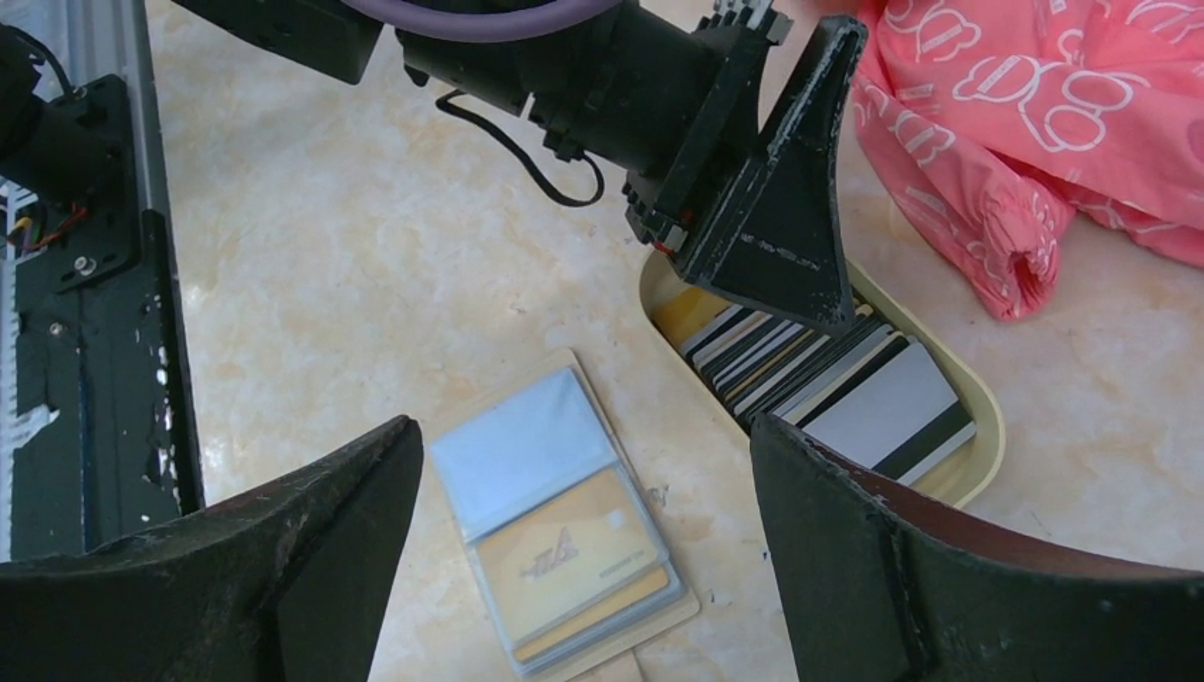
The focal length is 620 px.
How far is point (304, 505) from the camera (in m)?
0.090
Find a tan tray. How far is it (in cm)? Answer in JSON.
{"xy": [959, 476], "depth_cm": 28.5}
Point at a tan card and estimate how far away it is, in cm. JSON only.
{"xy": [562, 554], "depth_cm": 31.3}
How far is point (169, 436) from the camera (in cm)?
40.1
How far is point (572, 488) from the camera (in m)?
0.328
